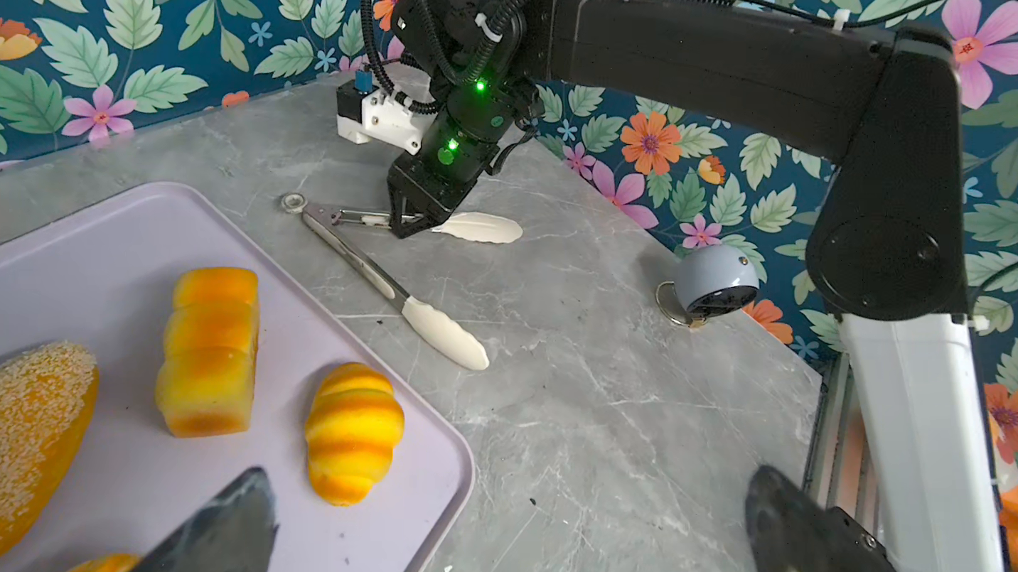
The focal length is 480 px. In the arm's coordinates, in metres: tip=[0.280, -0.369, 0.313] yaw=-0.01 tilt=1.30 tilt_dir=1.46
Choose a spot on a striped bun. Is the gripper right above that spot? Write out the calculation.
Striped bun: at (351, 431)
Where the gripper would land: below the image
Offset right in the image ≈ -0.030 m
Offset up in the image ≈ 0.115 m
Image right, in the arm's axes = (cos(yaw), sin(yaw)) = (cos(-0.01), sin(-0.01)) = (1.000, -0.010)
Image up, in the arm's axes = (-sin(yaw), cos(yaw)) = (0.010, 1.000)
Move = offset right · image right + offset up · image up = -0.030 · (1.000, -0.010) + 0.115 · (0.010, 1.000) = (-0.029, 0.115) m
Goal = tip + move = (0.280, -0.369) + (-0.029, 0.115) = (0.251, -0.254) m
Length of the move = √((-0.029)² + 0.115²) = 0.119 m
Lined up (within 0.02 m)? 0.119 ≥ 0.02, so no
